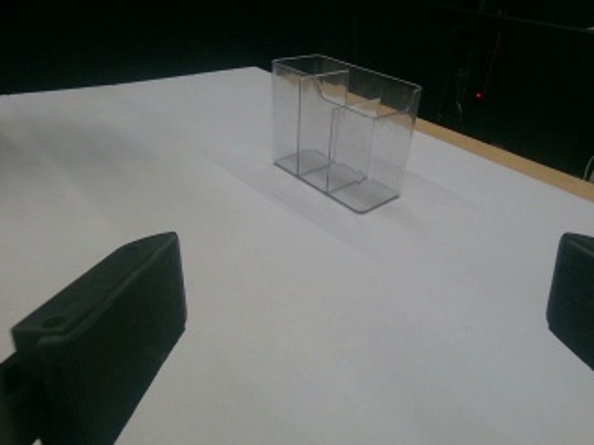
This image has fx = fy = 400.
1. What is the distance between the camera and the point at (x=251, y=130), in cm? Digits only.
49.8
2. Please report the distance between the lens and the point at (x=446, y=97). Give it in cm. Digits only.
200.5
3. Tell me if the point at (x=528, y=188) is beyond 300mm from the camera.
yes
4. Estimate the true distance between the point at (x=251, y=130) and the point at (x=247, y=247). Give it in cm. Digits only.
23.6
